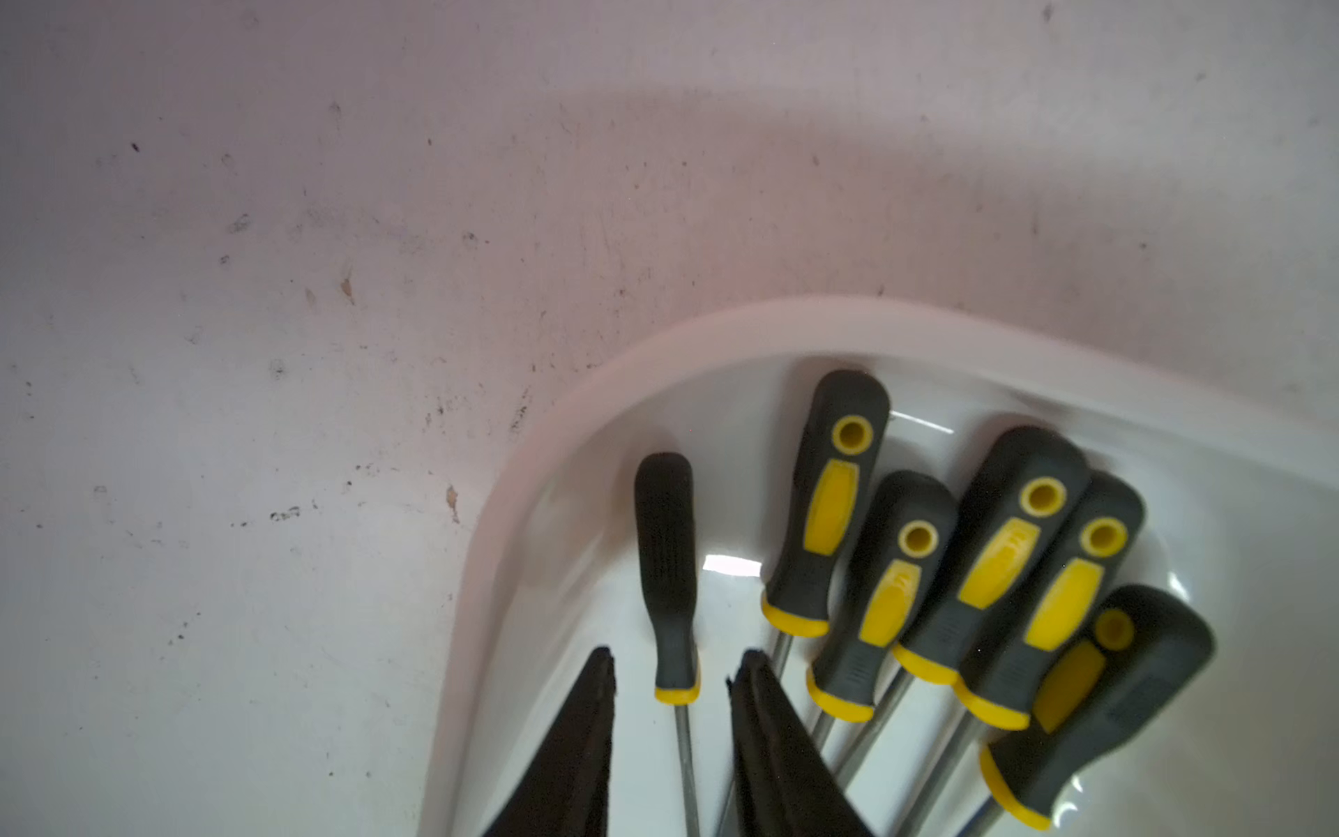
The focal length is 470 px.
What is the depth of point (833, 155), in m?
0.106
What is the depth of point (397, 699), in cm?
16.0
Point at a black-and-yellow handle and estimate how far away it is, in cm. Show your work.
Pixel: (1146, 646)
Edges: (994, 798), (1183, 602)
Apparent size = sqrt((1183 - 994)^2 + (798 - 602)^2) = 272 px
Physical size ≈ 6.2 cm
Depth = focal length * physical size / apparent size = 470 * 6.2 / 272 = 10.7 cm
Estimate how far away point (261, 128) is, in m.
0.126
